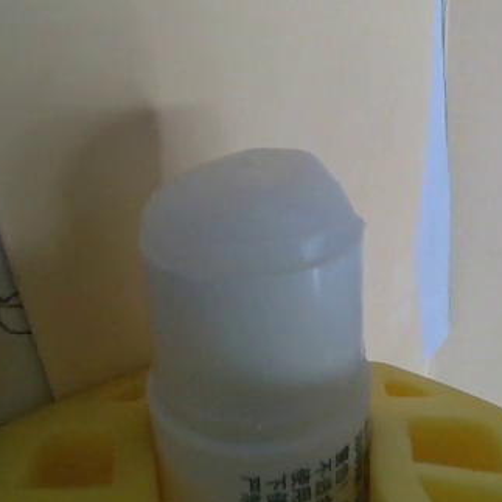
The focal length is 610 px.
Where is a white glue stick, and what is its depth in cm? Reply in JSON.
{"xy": [254, 235], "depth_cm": 5.4}
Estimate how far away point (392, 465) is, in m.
0.063
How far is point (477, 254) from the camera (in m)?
0.181
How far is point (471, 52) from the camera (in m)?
0.150
